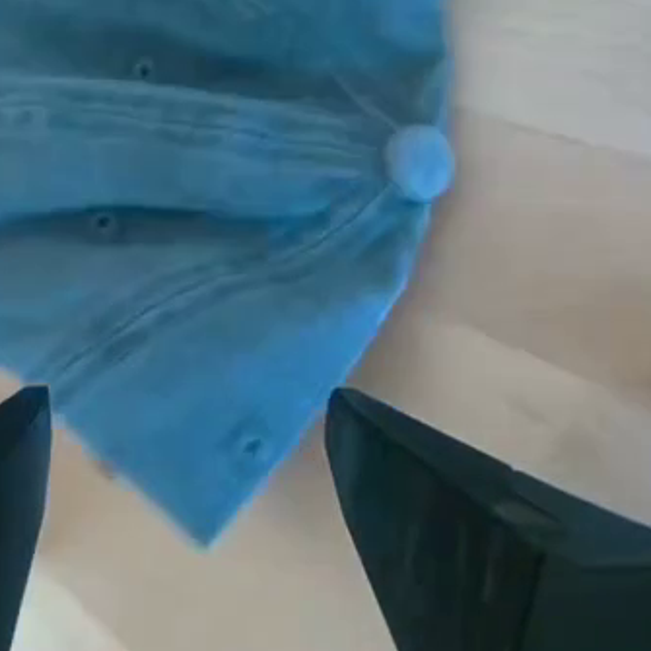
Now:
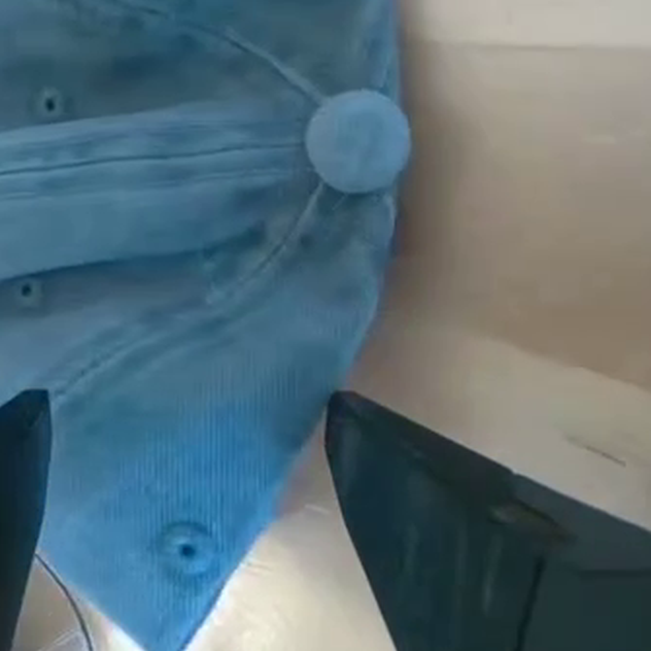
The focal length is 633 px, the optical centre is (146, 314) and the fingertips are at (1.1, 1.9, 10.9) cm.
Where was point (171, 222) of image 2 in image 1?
[262, 191]
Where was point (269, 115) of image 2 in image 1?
[358, 126]
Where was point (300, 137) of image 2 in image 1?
[379, 149]
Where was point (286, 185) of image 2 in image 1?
[359, 183]
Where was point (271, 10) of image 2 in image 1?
[363, 53]
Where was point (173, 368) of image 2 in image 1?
[245, 301]
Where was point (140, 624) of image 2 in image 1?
[192, 510]
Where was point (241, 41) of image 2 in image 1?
[330, 69]
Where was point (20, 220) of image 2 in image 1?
[127, 158]
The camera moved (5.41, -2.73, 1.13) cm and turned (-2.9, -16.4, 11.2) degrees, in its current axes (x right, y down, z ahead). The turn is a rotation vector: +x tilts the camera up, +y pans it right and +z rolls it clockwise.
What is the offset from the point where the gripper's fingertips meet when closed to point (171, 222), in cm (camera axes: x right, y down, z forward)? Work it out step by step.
Match in image 1: (262, 191)
Lens distortion: small
Without the rotation = (262, 191) rotated by (2.9, 16.4, -11.2) degrees = (433, 102)
Shift in x = 433 - 171 = 262 px
Pixels from centre = 433 - 146 = 287 px
Depth = (focal length · move right - pixels from centre · move ahead) / shift = (633 · 5.41 - 287 · 1.13) / 262 = (3424.53 - 324.31) / 262 = 3100.22 / 262 = 11.8 cm
Right of the camera = (x - centre x) · depth / focal length = (171 - 146) · 11.8 / 633 = 0.5 cm
Down from the camera = (y - centre y) · depth / focal length = (222 - 314) · 11.8 / 633 = -1.7 cm
From the fingertips = (right, down, depth) - fingertips = (0.5, -1.7, 11.8) - (1.1, 1.9, 10.9) = (-0.6, -3.6, 0.9) cm
Between the fingers? no
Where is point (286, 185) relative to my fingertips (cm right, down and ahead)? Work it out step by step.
Match in image 1: (359, 183)
Lens distortion: small
Without the rotation = (359, 183) rotated by (2.9, 16.4, -11.2) degrees = (553, 62)
Shift in x = 553 - 286 = 267 px
Pixels from centre = 553 - 146 = 407 px
Depth = (focal length · move right - pixels from centre · move ahead) / shift = (633 · 5.41 - 407 · 1.13) / 267 = (3424.53 - 459.91) / 267 = 2964.62 / 267 = 11.1 cm
Right of the camera = (x - centre x) · depth / focal length = (286 - 146) · 11.1 / 633 = 2.5 cm
Down from the camera = (y - centre y) · depth / focal length = (185 - 314) · 11.1 / 633 = -2.3 cm
From the fingertips = (right, down, depth) - fingertips = (2.5, -2.3, 11.1) - (1.1, 1.9, 10.9) = (1.4, -4.2, 0.2) cm
Between the fingers? no
